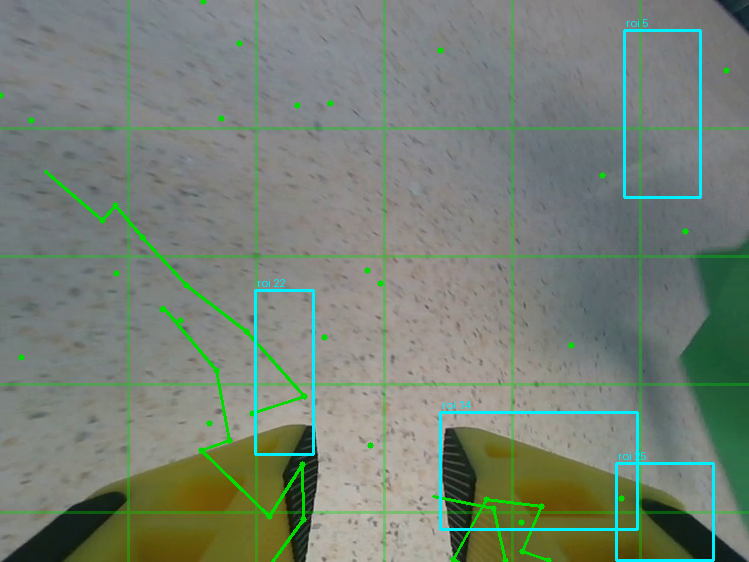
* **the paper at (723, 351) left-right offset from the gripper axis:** 8 inches right.
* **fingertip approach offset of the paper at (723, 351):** 6 inches.
